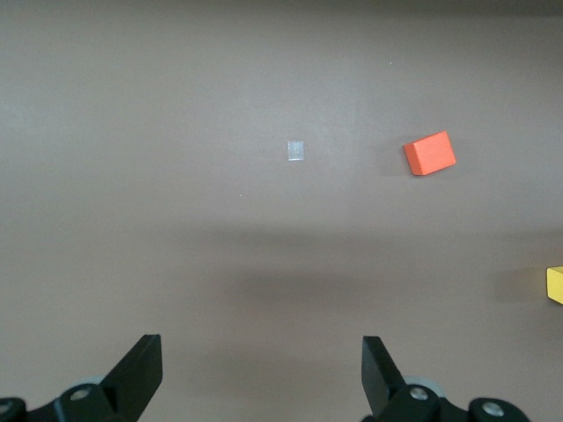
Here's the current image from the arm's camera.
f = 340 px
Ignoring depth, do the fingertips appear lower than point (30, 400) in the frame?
No.
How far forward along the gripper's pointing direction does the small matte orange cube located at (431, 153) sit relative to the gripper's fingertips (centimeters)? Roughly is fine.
Along the tool axis, the small matte orange cube located at (431, 153) sits beyond the tool tip by 33 centimeters.
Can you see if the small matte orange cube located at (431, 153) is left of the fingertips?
No.
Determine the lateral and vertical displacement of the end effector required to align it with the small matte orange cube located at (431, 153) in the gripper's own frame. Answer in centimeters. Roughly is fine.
Aligning the claw with the small matte orange cube located at (431, 153) in the tool frame takes 22 centimeters to the right and 12 centimeters up.
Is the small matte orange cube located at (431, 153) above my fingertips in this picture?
Yes.
